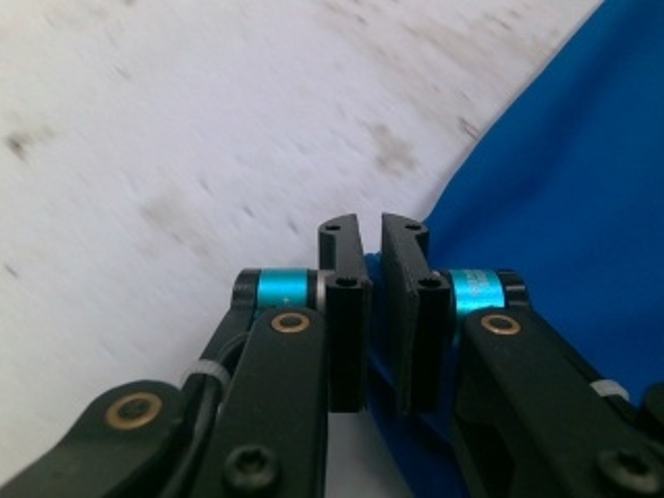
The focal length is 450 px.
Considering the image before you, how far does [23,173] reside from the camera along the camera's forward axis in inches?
5.23

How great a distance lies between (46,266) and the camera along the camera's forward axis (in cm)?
12.0

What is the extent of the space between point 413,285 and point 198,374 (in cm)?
4.0

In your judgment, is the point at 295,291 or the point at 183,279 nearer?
the point at 295,291

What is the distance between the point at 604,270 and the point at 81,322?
13.9 cm

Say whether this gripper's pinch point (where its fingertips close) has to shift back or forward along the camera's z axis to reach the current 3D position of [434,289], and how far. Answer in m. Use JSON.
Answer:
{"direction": "back", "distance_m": 0.031}

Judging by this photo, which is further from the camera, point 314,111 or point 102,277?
point 314,111

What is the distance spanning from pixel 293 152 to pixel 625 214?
105 millimetres

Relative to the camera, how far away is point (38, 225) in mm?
125

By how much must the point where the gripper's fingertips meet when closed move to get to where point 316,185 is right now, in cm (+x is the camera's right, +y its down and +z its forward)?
(-1.4, -2.2, 3.0)

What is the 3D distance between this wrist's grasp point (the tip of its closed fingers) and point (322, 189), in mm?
38

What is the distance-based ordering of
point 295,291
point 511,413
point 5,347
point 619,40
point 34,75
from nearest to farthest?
1. point 511,413
2. point 295,291
3. point 5,347
4. point 34,75
5. point 619,40

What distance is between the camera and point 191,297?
0.12 m

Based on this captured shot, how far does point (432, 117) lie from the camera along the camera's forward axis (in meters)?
0.16

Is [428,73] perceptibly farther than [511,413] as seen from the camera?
Yes

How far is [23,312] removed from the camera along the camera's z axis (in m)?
0.11

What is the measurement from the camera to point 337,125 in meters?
0.15

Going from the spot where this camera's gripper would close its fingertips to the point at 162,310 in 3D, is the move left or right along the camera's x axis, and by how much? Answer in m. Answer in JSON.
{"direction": "left", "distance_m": 0.054}

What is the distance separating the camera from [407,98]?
0.16 m

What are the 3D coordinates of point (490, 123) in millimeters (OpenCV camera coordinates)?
(57, -45, 162)

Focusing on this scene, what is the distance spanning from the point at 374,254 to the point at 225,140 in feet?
0.22

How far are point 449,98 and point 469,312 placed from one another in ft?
0.35

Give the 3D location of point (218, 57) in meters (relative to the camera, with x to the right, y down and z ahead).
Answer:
(-0.041, -0.070, 0.164)

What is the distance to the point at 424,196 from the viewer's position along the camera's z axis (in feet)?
0.47

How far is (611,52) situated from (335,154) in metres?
0.12

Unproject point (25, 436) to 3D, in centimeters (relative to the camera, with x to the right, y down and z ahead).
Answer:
(-6.9, 4.2, 10.0)

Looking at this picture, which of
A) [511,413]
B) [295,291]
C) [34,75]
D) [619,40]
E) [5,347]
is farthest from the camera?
[619,40]
